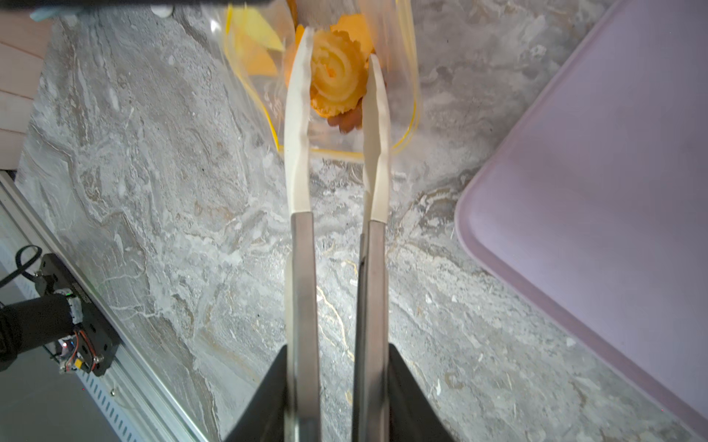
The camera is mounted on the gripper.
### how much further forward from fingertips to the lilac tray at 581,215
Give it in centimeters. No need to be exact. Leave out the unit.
9

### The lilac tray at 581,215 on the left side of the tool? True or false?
False.

